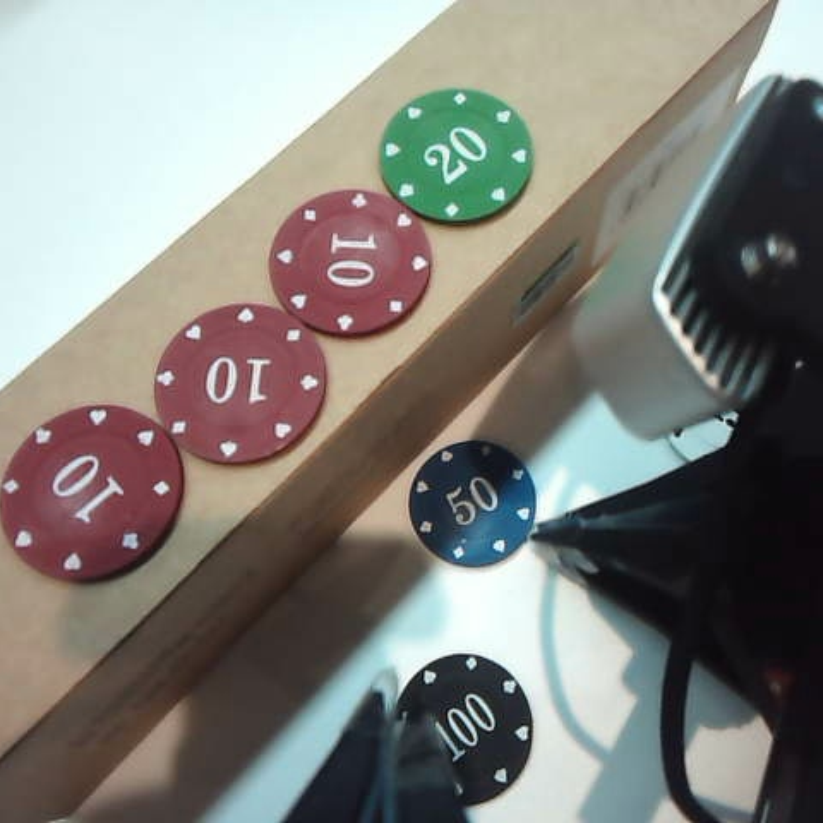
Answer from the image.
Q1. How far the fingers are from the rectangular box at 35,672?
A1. 0.102 m.

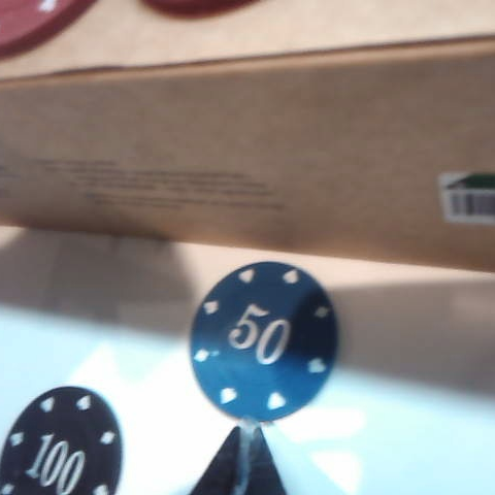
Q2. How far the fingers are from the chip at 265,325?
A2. 0.026 m.

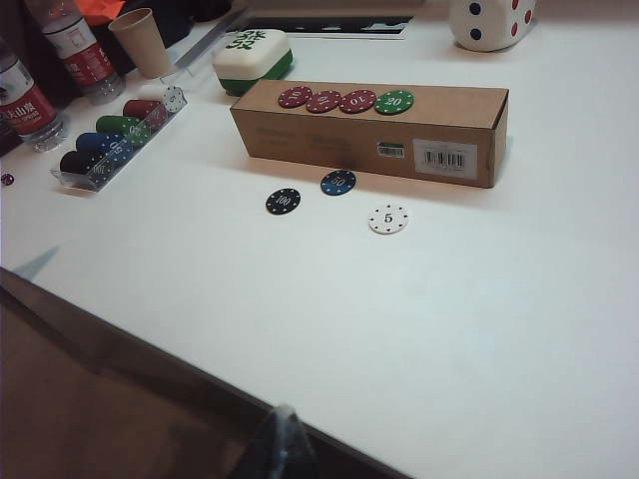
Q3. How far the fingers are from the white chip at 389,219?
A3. 0.351 m.

